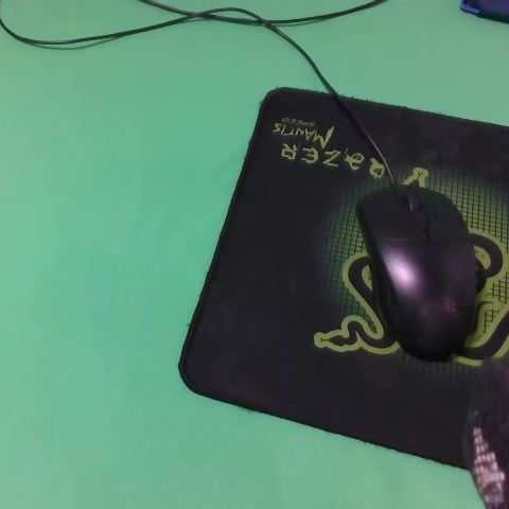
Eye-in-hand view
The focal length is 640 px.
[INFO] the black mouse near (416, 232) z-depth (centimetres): 37.3
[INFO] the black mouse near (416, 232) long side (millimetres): 110
